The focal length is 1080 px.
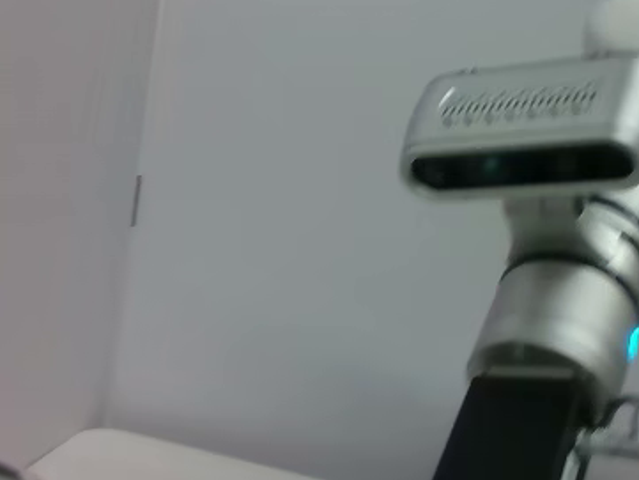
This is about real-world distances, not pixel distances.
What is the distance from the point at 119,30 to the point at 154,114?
0.09 m

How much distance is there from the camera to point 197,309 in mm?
879

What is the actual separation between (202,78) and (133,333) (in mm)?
215

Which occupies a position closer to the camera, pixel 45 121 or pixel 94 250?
pixel 45 121

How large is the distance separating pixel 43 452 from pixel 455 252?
34.2 cm

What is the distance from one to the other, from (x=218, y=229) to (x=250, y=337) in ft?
0.30

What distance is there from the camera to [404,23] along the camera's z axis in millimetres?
813

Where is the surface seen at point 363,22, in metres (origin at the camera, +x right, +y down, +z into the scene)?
(0.034, -0.165, 0.817)

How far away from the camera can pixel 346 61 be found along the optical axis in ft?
2.71

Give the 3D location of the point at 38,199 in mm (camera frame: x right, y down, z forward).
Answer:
(-184, -27, 729)

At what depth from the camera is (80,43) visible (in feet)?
2.42

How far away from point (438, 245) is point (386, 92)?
12.6cm

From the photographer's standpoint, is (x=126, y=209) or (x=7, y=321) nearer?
(x=7, y=321)

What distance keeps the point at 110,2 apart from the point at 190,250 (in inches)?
8.17

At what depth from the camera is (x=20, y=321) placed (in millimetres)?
737

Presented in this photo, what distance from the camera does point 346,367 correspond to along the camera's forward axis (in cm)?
87.1

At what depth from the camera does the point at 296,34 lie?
0.83 meters

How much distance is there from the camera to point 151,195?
0.87 metres

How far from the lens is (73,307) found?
0.81m

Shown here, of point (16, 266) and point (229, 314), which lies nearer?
point (16, 266)

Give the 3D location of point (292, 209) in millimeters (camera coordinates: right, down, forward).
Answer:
(-21, -24, 852)
